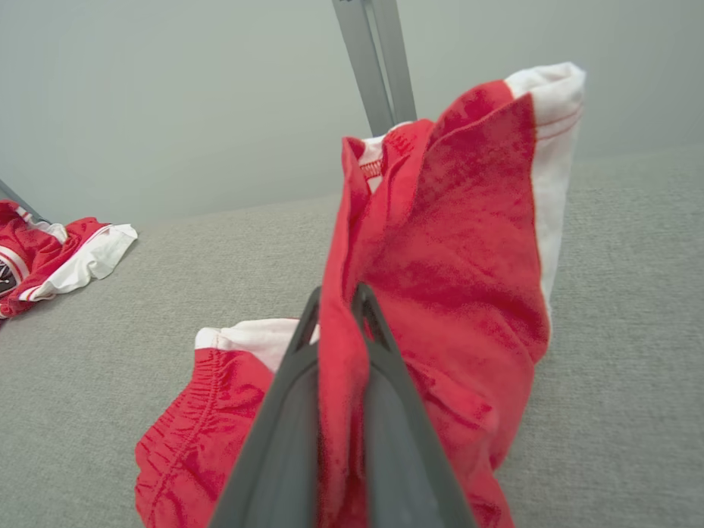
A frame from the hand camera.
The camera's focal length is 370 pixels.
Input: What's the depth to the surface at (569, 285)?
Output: 230 mm
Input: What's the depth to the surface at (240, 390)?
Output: 189 mm
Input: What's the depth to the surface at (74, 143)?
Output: 747 mm
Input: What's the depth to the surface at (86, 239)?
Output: 461 mm
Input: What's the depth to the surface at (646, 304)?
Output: 210 mm
